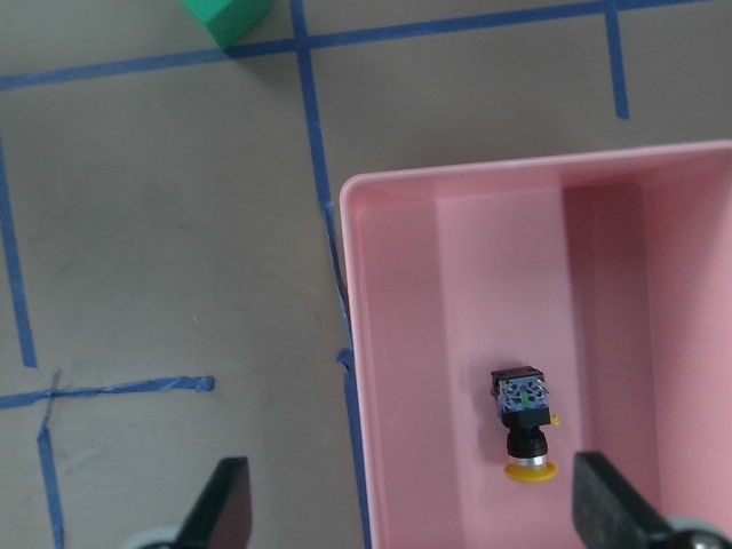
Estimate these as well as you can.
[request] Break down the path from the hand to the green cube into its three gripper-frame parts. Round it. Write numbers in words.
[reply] left eleven centimetres, up twenty-one centimetres, forward twenty-two centimetres
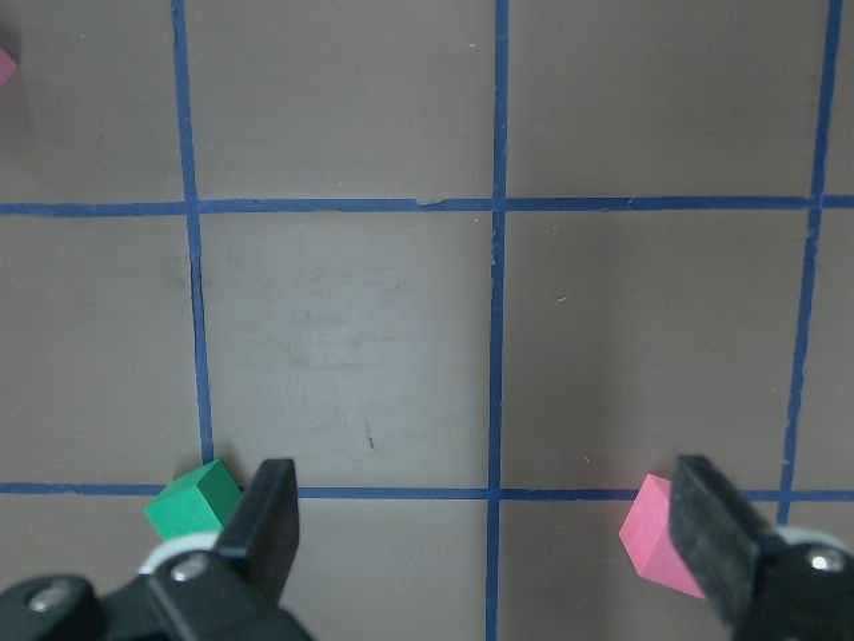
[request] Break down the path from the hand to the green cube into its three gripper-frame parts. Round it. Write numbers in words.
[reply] left twenty centimetres, down sixteen centimetres, forward twenty-eight centimetres
